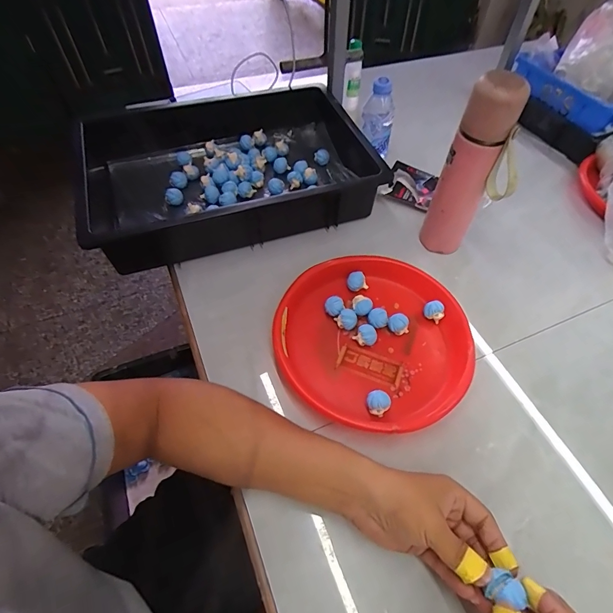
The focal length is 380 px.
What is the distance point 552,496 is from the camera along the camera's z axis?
0.40m

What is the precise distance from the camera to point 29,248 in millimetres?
1603

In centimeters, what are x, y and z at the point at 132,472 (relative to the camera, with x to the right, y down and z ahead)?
(-46.8, 44.5, 105.4)

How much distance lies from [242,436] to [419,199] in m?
0.49

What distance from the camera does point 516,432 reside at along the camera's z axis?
445mm

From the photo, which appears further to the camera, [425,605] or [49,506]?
[425,605]

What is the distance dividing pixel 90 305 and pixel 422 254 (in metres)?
1.23

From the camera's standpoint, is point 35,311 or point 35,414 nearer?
point 35,414

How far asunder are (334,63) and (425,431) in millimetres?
632

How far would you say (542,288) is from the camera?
573 mm

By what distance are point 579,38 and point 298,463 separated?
96.1cm

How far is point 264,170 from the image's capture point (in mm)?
697

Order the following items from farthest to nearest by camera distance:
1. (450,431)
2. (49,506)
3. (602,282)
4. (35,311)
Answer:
1. (35,311)
2. (602,282)
3. (450,431)
4. (49,506)

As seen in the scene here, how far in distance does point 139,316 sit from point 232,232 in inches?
37.80

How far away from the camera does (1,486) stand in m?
0.27

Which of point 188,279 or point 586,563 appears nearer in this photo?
point 586,563

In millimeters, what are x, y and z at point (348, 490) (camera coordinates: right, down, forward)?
(40, 173, 360)

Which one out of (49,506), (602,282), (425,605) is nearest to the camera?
(49,506)

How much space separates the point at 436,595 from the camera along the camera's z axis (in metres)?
0.36

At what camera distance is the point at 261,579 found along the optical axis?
380 mm

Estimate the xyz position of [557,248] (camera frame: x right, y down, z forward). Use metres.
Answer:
(0.422, -0.098, 0.623)

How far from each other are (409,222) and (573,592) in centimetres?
51.5

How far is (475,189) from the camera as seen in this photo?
1.675 ft
